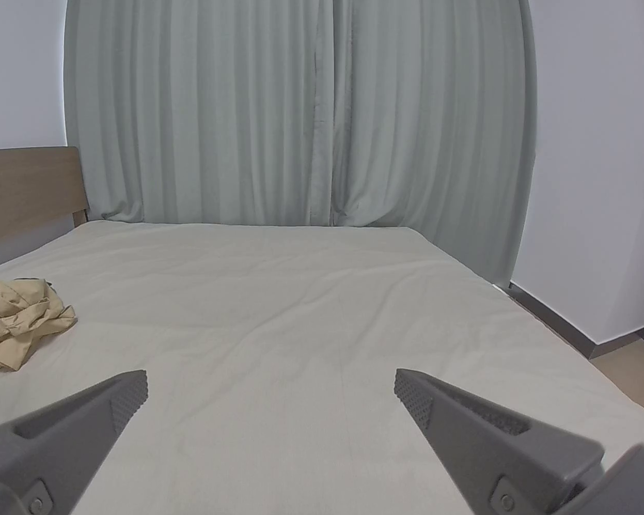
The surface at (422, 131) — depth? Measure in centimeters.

about 135.5 cm

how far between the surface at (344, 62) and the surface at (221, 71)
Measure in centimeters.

about 62.8 cm

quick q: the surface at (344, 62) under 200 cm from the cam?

yes

